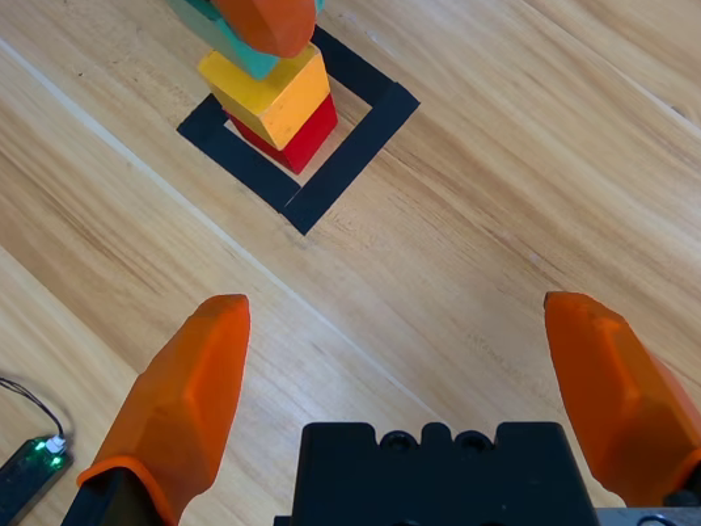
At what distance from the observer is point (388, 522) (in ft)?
0.218

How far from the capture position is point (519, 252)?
0.279 metres

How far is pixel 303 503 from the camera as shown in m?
0.070

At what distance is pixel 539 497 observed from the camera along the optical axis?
0.224 feet

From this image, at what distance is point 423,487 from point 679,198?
0.275 m

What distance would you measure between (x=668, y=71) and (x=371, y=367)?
239mm

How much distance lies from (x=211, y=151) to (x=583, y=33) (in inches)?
8.97

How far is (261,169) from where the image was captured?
30.2cm

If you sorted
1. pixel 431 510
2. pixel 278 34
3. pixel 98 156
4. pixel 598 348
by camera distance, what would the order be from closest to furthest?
pixel 431 510, pixel 598 348, pixel 278 34, pixel 98 156

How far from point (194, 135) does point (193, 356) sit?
0.229 metres

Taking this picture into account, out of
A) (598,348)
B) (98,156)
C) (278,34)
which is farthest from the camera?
(98,156)

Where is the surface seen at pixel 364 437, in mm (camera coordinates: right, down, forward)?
(2, 27, 79)

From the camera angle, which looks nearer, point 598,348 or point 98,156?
point 598,348

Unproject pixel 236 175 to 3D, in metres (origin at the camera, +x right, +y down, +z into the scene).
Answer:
(-0.066, -0.050, 0.303)

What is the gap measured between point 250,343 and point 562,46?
0.247 m

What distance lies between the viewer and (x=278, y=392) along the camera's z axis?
0.280m

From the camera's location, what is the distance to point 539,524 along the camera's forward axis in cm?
6.5

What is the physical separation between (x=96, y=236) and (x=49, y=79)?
105 millimetres

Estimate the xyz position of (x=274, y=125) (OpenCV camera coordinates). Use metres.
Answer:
(-0.034, -0.062, 0.235)

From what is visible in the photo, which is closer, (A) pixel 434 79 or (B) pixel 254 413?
(B) pixel 254 413

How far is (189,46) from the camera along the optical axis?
31.9 cm

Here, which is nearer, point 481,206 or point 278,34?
point 278,34

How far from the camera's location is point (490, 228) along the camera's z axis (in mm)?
283
